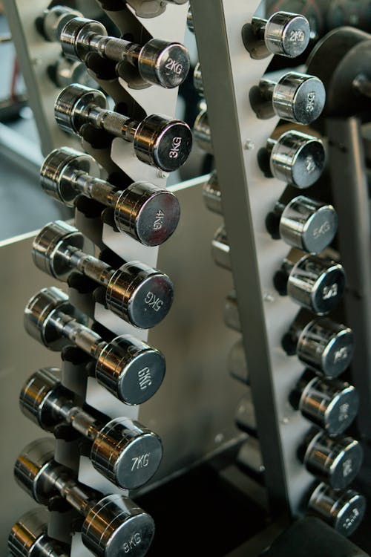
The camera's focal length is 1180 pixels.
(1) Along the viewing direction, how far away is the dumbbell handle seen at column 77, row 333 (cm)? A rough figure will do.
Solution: The dumbbell handle seen at column 77, row 333 sits about 153 centimetres away.
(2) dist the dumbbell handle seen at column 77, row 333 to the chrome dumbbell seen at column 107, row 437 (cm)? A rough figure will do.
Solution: approx 14 centimetres
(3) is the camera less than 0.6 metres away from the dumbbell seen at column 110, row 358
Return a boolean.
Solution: False
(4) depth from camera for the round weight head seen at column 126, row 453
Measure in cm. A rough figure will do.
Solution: 145 centimetres, roughly.
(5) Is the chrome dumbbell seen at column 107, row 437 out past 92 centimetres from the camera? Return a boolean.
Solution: True
